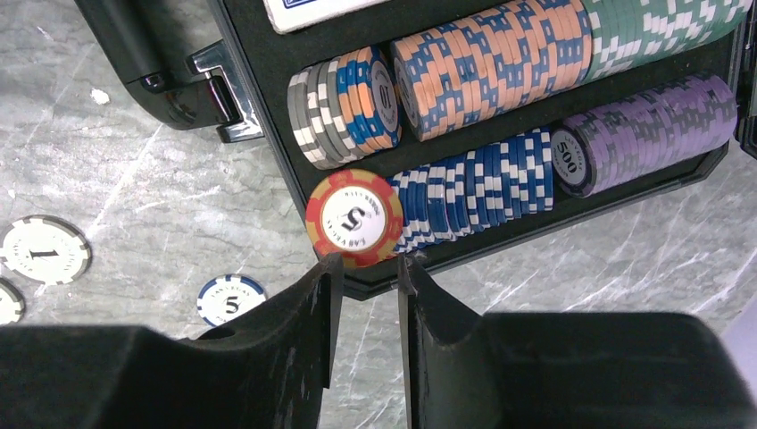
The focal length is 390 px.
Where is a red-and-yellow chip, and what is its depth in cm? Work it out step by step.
Position in the image: (353, 214)
Endpoints: (311, 197), (398, 238)
Size in the image = sqrt((398 - 311)^2 + (238 - 197)^2) = 96 px
Actual size: about 3.9 cm
Distance from the camera = focal length * actual size / size in the image = 390 * 3.9 / 96 = 15.8 cm
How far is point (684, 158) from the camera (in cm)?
17.3
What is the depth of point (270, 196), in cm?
21.4
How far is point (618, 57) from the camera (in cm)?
14.7
